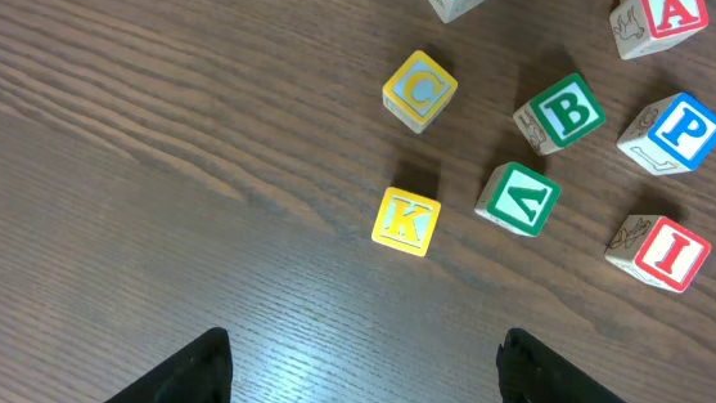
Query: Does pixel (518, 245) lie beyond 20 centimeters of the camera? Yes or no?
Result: Yes
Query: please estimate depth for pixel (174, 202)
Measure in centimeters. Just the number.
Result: 26.1
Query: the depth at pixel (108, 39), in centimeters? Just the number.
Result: 26.7
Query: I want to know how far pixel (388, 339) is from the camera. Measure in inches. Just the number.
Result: 9.8
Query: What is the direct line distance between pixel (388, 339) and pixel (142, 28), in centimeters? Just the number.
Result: 24.7
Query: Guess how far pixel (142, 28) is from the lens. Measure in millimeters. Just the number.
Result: 265
